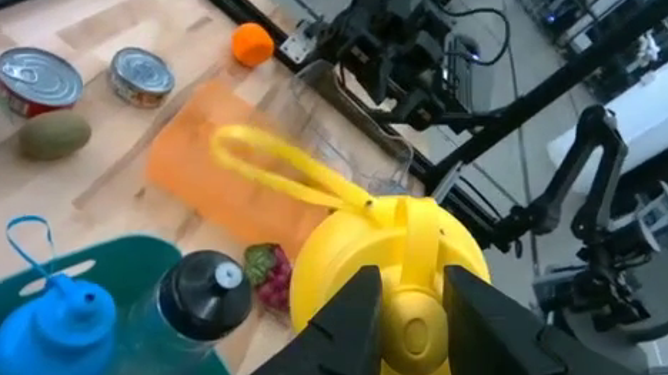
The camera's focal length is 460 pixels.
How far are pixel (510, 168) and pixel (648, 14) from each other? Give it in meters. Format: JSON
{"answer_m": 3.228}
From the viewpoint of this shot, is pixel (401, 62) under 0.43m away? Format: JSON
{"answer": false}
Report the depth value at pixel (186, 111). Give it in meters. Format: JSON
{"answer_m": 0.679}
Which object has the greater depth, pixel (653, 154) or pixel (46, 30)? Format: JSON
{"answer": "pixel (653, 154)"}
